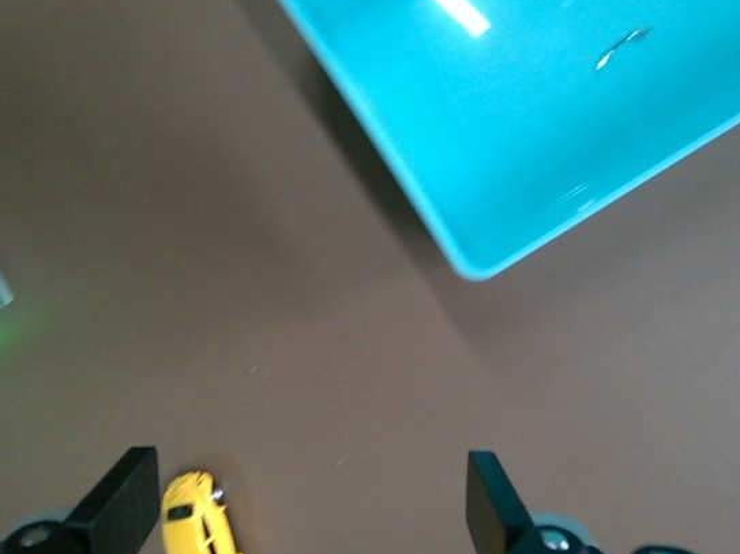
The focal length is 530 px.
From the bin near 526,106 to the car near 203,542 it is 0.40 m.
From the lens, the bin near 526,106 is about 0.37 m away.
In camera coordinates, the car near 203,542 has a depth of 0.40 m.
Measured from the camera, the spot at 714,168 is 0.35 m away.
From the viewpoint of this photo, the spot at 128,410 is 0.44 m away.
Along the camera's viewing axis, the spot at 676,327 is 0.37 m out.
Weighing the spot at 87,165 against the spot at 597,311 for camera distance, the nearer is the spot at 597,311.
